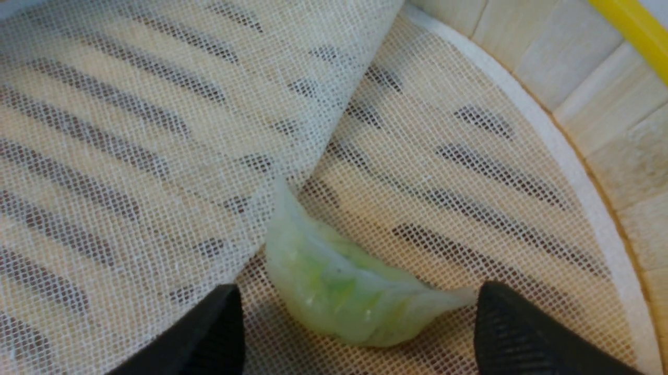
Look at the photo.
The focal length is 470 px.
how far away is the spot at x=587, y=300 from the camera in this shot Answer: about 5.2 inches
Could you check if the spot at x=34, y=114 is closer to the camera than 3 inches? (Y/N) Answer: N
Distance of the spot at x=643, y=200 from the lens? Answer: about 5.2 inches
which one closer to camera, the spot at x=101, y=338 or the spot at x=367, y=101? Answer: the spot at x=101, y=338
